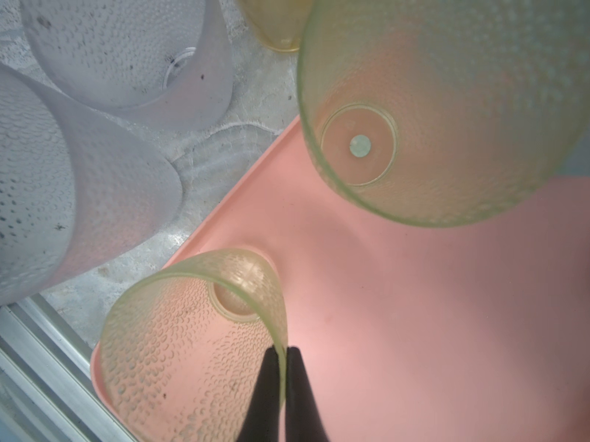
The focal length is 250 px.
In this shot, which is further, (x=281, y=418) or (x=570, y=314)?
(x=570, y=314)

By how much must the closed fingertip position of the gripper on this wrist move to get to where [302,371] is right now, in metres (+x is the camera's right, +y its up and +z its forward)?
(0.009, 0.005, -0.014)

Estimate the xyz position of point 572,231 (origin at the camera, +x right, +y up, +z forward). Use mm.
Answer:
(174, -6, 167)

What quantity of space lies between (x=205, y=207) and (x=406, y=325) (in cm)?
15.9

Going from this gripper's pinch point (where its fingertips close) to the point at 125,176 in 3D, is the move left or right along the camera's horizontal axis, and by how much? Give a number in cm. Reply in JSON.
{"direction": "left", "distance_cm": 6.4}

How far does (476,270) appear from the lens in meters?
0.170

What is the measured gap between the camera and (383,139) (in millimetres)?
164

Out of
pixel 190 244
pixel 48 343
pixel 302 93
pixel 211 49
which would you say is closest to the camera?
pixel 302 93

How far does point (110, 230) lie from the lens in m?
0.095

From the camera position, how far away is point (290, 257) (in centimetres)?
17.1

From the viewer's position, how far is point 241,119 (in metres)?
0.166

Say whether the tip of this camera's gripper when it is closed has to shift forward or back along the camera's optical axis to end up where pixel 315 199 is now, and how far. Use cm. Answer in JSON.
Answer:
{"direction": "forward", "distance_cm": 7.3}

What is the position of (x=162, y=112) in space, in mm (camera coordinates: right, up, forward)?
(-55, 42, 100)

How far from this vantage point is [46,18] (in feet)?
0.300

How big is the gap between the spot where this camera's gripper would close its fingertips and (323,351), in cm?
9.4

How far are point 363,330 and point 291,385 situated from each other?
116 mm

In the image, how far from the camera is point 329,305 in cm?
17.4

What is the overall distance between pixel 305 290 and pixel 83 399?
0.196 m

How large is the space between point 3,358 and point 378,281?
298mm

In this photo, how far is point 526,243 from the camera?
16.8cm

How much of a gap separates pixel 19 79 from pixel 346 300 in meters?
0.183

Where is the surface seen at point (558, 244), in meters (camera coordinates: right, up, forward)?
(0.166, -0.014, 0.168)

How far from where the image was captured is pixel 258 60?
0.535 ft

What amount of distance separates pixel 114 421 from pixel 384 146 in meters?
0.279

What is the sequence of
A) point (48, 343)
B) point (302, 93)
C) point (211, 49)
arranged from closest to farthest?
point (302, 93), point (211, 49), point (48, 343)

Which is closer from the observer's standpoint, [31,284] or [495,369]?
[31,284]

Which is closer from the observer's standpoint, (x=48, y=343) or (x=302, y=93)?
(x=302, y=93)
